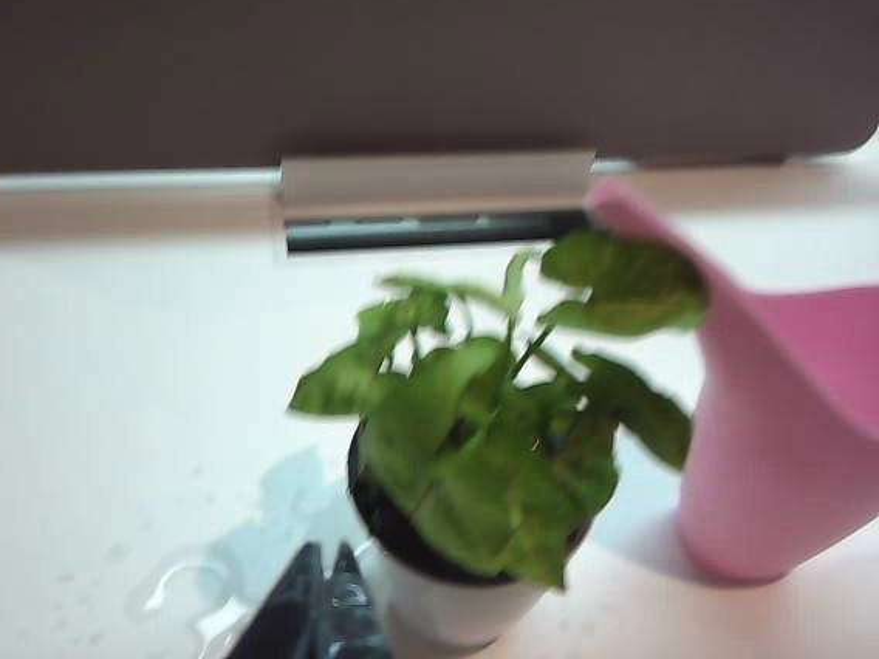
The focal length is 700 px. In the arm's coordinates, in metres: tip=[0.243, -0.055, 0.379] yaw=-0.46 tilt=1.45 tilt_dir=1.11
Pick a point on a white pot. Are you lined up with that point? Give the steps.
White pot: at (461, 616)
Where the gripper would land if it went straight down: below the picture
Offset right in the picture ≈ 0.060 m
Offset up in the picture ≈ 0.152 m
Picture right, in the arm's axes = (cos(yaw), sin(yaw)) = (cos(-0.46), sin(-0.46)) = (0.896, -0.444)
Picture up, in the arm's axes = (-sin(yaw), cos(yaw)) = (0.444, 0.896)
Move = offset right · picture right + offset up · picture up = 0.060 · (0.896, -0.444) + 0.152 · (0.444, 0.896) = (0.121, 0.110) m
Goal = tip + move = (0.243, -0.055) + (0.121, 0.110) = (0.364, 0.055) m
Distance to move = √(0.121² + 0.110²) = 0.164 m
Lined up (within 0.02 m)? 0.164 ≥ 0.02, so no
